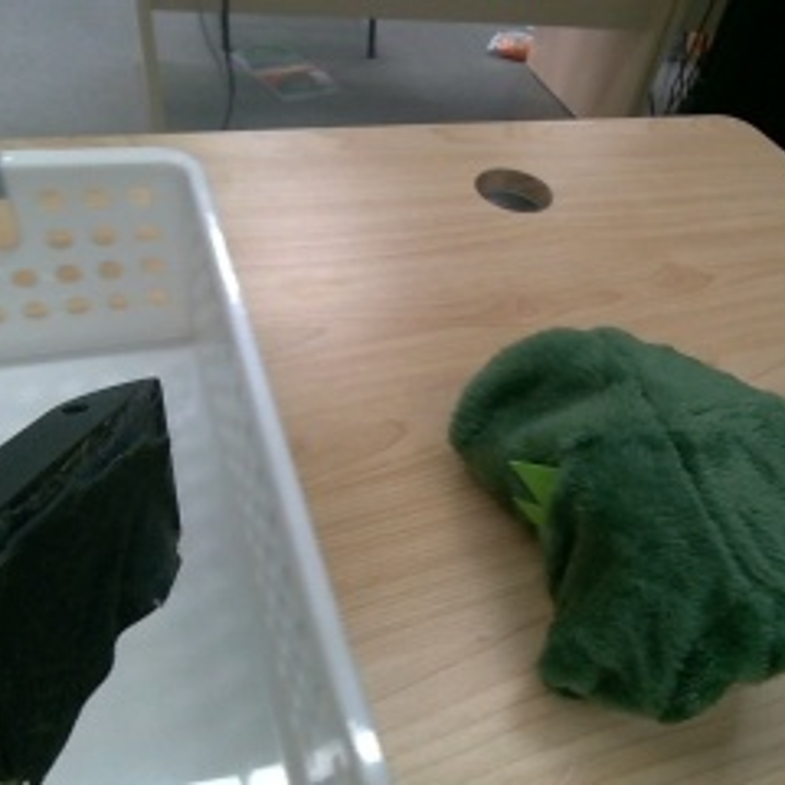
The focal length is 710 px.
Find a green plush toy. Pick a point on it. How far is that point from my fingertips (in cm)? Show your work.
Where the fingertips would meet: at (512, 439), depth ≈ 11.4 cm
Green plush toy: at (665, 469), depth ≈ 21.2 cm
Ahead = object depth − fingertip depth = 21.2 − 11.4 = 9.8 cm
Right of the fingertips ≈ 5.4 cm
Down from the fingertips ≈ 1.5 cm
Distance = √(ahead² + right² + down²) = √(9.8² + 5.4² + 1.5²) = 11.3 cm
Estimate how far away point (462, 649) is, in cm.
23.5
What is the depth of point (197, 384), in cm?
29.1
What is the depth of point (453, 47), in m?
2.26
